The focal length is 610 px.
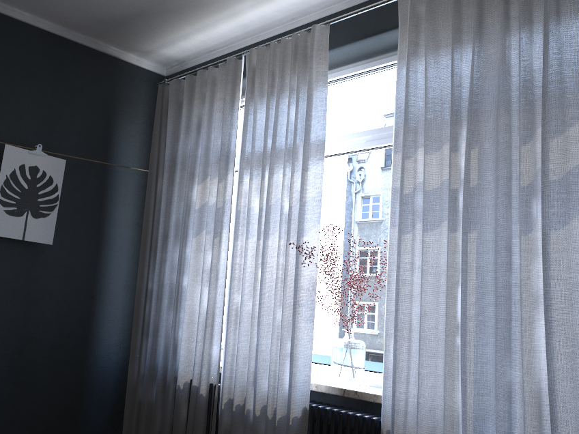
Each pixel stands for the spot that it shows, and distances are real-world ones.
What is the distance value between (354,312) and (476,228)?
3.55 ft

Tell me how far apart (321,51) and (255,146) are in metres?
0.66

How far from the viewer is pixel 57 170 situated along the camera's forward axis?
390 cm

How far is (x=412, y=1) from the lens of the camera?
2922 mm

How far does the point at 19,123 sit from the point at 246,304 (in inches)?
75.2

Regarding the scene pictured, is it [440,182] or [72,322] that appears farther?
[72,322]

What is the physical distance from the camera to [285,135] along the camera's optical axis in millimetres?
3449

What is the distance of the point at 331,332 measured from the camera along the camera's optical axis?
3.49 m

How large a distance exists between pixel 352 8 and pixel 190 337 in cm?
219

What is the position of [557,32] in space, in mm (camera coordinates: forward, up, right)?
(2430, 728, 1056)

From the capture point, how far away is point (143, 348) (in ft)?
13.3

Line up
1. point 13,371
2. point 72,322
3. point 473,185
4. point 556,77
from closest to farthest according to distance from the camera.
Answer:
point 556,77 < point 473,185 < point 13,371 < point 72,322

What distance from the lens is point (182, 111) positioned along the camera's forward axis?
4237 millimetres

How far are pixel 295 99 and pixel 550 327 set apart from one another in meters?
1.78

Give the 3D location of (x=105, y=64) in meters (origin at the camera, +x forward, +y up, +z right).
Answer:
(4.33, 1.10, -1.33)

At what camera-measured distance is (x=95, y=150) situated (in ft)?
13.9

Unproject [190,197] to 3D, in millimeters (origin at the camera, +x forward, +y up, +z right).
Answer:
(3996, 129, -655)

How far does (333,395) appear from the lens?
314 centimetres

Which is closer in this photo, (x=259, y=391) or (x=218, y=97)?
(x=259, y=391)

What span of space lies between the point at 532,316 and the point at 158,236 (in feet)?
8.71

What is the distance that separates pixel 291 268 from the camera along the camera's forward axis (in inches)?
126

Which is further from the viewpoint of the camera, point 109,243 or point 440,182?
point 109,243

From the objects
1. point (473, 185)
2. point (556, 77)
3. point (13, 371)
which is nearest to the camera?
point (556, 77)
